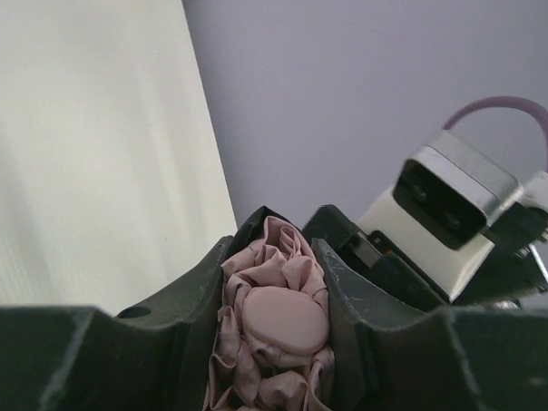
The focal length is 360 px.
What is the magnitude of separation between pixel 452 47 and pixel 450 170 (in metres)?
0.72

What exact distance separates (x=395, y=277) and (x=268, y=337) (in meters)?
0.10

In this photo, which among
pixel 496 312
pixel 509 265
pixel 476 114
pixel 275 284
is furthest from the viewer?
pixel 476 114

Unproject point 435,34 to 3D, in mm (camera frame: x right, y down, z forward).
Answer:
(336, -356, 723)

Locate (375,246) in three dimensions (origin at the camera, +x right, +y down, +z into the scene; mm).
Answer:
(51, 20, 180)

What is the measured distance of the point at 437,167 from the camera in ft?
0.48

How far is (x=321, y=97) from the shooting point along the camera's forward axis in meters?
0.79

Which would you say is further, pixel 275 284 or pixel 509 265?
pixel 509 265

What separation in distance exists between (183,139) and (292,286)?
1.835 ft

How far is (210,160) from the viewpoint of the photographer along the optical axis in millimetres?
723

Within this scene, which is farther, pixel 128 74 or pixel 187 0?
pixel 187 0

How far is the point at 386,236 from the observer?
0.18 metres

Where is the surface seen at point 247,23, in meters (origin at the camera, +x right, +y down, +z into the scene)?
(-0.061, -0.411, 0.790)

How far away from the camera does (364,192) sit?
79.8 centimetres

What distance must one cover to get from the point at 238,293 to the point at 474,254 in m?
0.12

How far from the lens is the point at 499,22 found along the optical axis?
2.294 ft

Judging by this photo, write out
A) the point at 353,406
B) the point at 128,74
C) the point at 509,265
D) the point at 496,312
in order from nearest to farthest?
the point at 496,312 → the point at 353,406 → the point at 509,265 → the point at 128,74

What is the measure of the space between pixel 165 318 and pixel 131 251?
1.266 ft

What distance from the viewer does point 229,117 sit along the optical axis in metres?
0.83

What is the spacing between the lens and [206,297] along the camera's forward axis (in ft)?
0.29

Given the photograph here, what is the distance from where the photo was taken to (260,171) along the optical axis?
2.742ft

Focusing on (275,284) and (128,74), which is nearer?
(275,284)
